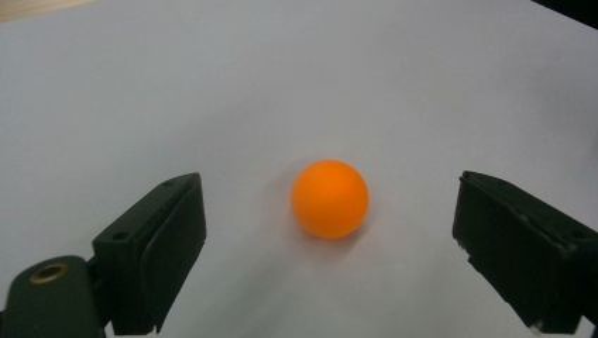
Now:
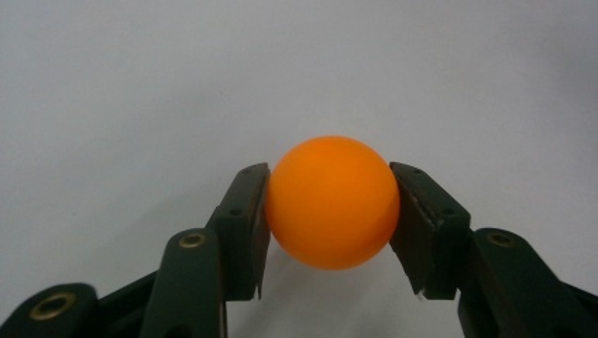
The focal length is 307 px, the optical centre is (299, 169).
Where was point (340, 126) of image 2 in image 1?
[345, 147]
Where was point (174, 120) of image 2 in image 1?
[206, 137]
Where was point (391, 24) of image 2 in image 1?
[394, 63]
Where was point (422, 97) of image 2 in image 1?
[418, 126]
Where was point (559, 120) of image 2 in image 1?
[544, 149]
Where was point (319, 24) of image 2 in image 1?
[331, 62]
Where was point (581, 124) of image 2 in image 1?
[565, 154]
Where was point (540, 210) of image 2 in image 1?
hidden
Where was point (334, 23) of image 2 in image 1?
[344, 61]
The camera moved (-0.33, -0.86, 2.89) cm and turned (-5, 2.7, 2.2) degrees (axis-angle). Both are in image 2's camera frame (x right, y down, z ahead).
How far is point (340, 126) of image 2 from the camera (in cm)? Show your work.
In image 1: (345, 147)
Lens distortion: small
Without the rotation = (345, 147) rotated by (5, -2.7, -2.2) degrees = (329, 119)
Disparity in x = 329 - 340 = -11 px
Pixels from centre = 329 - 299 = 30 px
Depth = (focal length × move right - pixels from centre × move ahead) / disparity = (307 × (-0.33) - 30 × 2.89) / (-11) = (-101.31 - 86.7) / (-11) = -188.01 / (-11) = 17.1 cm
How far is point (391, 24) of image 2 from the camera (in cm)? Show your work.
In image 1: (394, 63)
Lens distortion: small
Without the rotation = (394, 63) rotated by (5, -2.7, -2.2) degrees = (377, 30)
Disparity in x = 377 - 391 = -14 px
Pixels from centre = 377 - 299 = 78 px
Depth = (focal length × move right - pixels from centre × move ahead) / disparity = (307 × (-0.33) - 78 × 2.89) / (-14) = (-101.31 - 225.42) / (-14) = -326.73 / (-14) = 23.3 cm
